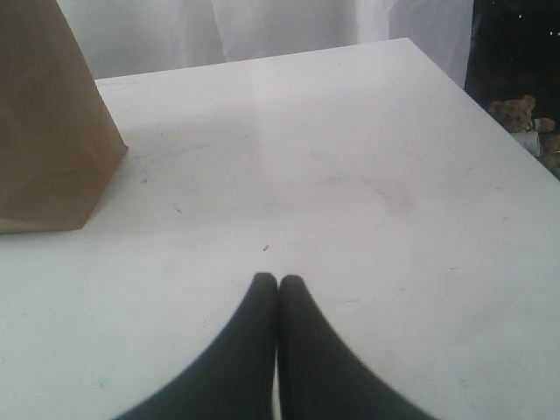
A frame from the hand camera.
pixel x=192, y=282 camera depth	333 millimeters
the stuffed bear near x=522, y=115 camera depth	1428 millimeters
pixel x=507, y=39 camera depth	1775 millimeters
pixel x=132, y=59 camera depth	776 millimeters
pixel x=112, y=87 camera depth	716 millimeters
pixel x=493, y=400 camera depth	233 millimeters
